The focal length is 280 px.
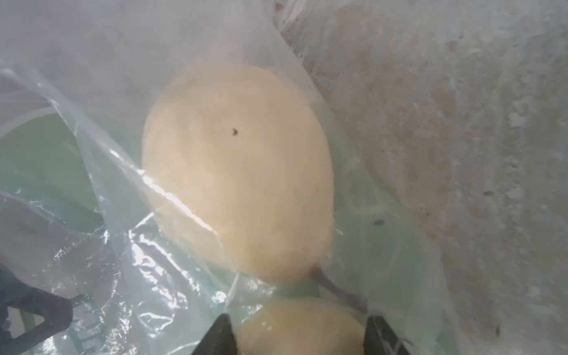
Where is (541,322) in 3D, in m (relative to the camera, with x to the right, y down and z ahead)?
(0.095, 0.049, 0.098)

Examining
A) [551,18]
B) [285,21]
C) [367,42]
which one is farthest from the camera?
[285,21]

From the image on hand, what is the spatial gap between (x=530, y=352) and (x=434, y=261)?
0.139ft

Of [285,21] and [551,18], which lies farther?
[285,21]

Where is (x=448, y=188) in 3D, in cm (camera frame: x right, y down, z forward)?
(6.9, 0.4, 11.1)

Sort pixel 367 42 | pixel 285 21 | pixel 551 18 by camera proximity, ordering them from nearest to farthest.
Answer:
pixel 551 18, pixel 367 42, pixel 285 21

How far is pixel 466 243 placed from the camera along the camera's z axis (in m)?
0.109

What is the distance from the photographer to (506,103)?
0.329 feet

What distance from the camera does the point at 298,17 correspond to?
0.466 feet

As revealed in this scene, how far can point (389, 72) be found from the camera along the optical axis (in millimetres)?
121

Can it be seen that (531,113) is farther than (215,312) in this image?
No

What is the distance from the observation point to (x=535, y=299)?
9.9 centimetres

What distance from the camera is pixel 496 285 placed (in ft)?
0.343

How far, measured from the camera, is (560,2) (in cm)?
9.0

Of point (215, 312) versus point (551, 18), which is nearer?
point (551, 18)

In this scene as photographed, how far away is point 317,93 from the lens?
5.45 inches

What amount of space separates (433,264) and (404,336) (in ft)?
0.109

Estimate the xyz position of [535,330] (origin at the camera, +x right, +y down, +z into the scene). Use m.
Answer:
(0.094, 0.053, 0.099)

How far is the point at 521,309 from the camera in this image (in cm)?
10.1

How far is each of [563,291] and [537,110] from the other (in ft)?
0.202

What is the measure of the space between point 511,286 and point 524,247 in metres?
0.015

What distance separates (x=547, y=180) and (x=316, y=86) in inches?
3.97
